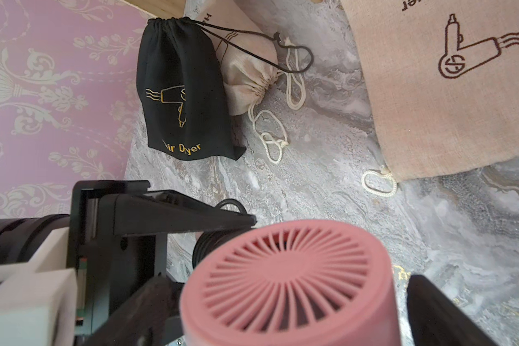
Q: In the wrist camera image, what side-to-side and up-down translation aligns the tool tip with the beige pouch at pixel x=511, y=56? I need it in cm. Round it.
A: right: 21 cm / up: 4 cm
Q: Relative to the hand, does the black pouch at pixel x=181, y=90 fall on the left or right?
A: left
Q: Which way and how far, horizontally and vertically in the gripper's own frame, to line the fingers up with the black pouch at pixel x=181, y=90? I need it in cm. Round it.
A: left: 16 cm / down: 4 cm
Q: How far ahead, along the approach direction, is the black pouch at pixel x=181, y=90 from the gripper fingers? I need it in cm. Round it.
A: roughly 34 cm
